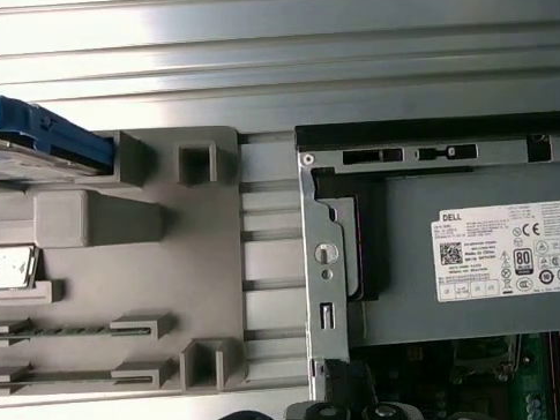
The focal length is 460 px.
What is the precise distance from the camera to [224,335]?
0.367 m

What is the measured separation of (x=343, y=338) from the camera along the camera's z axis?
19.5cm

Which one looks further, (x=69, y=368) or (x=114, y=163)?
(x=69, y=368)

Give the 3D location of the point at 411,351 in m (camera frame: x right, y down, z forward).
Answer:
(0.099, 0.106, 0.337)

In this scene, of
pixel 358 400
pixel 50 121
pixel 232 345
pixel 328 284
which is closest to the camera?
pixel 358 400

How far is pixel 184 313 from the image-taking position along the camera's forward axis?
369mm

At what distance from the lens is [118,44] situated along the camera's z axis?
386 millimetres

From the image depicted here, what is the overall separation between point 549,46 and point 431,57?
0.101m

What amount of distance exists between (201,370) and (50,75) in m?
0.269

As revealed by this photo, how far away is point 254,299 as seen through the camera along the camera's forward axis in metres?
0.371

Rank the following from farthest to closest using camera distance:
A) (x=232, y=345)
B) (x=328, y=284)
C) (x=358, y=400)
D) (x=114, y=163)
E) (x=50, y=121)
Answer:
1. (x=232, y=345)
2. (x=114, y=163)
3. (x=50, y=121)
4. (x=328, y=284)
5. (x=358, y=400)

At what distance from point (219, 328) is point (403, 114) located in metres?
0.228

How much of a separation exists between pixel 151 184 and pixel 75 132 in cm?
9.4

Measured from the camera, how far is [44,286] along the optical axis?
36.4 cm

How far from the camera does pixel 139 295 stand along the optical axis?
371 millimetres

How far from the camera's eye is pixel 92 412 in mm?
376

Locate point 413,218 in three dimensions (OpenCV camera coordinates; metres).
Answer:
(0.063, 0.004, 0.209)

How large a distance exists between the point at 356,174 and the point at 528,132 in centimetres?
8.1

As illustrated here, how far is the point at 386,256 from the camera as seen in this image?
0.209 metres

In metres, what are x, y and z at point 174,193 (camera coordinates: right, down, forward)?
(-0.083, -0.013, 0.372)

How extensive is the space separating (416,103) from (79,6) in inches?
11.47

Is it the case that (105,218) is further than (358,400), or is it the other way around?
(105,218)

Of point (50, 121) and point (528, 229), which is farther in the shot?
point (50, 121)
